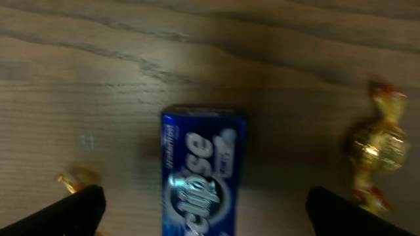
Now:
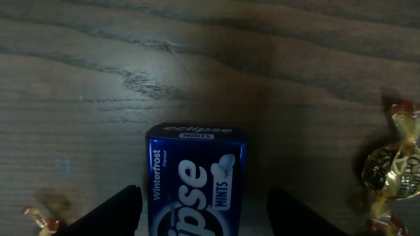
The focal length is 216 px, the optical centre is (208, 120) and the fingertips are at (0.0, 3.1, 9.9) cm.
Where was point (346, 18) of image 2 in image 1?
[337, 10]
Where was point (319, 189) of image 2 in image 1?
[310, 162]
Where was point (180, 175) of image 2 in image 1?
[189, 146]
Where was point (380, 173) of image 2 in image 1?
[364, 149]
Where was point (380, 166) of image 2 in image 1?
[364, 143]
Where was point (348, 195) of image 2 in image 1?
[336, 168]
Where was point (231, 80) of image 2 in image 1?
[235, 67]
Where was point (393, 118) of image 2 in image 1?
[376, 100]
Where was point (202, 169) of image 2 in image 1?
[208, 142]
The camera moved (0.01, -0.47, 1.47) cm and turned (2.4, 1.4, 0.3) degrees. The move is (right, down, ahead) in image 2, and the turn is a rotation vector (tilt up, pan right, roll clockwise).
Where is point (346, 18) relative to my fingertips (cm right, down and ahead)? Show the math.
Match in image 1: (337, 10)
Lens distortion: small
Without the rotation = (337, 10) rotated by (-2.4, -1.4, -0.3) degrees = (327, 22)
Disparity in x = 327 − 346 = -19 px
Pixels from centre = 327 − 208 = 119 px
Depth = (focal length × move right − pixels from centre × move ahead) ÷ disparity = (216 × 0.01 − 119 × 1.47) ÷ (-19) = (2.16 − 174.93) ÷ (-19) = -172.77 ÷ (-19) = 9.1 cm
Right of the camera = (x − centre x) × depth ÷ focal length = (346 − 208) × 9.1 ÷ 216 = 5.8 cm
Down from the camera = (y − centre y) × depth ÷ focal length = (18 − 120) × 9.1 ÷ 216 = -4.3 cm
Offset = (right, down, depth) − fingertips = (5.8, -4.3, 9.1) − (0.0, 3.1, 9.9) = (5.8, -7.4, -0.8) cm
Between the fingers? no
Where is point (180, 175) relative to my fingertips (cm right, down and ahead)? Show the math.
Match in image 1: (189, 146)
Lens distortion: small
Without the rotation = (189, 146) rotated by (-2.4, -1.4, -0.3) degrees = (184, 155)
Disparity in y = 155 − 175 = -20 px
Pixels from centre = 155 − 120 = 35 px
Depth = (focal length × move down − pixels from centre × move ahead) ÷ disparity = (216 × (-0.47) − 35 × 1.47) ÷ (-20) = (-101.52 − 51.45) ÷ (-20) = -152.97 ÷ (-20) = 7.6 cm
Right of the camera = (x − centre x) × depth ÷ focal length = (180 − 208) × 7.6 ÷ 216 = -1.0 cm
Down from the camera = (y − centre y) × depth ÷ focal length = (175 − 120) × 7.6 ÷ 216 = 1.9 cm
Offset = (right, down, depth) − fingertips = (-1.0, 1.9, 7.6) − (0.0, 3.1, 9.9) = (-1.0, -1.2, -2.3) cm
Between the fingers? no
